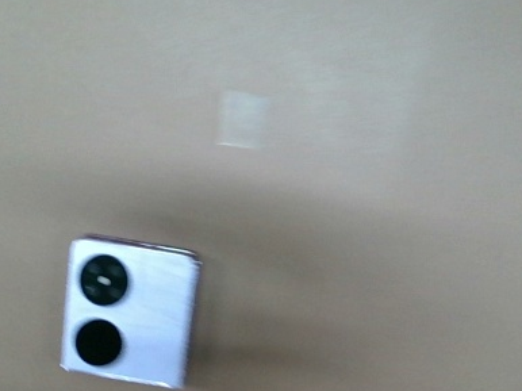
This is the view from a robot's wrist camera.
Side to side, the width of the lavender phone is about 3.0 in.
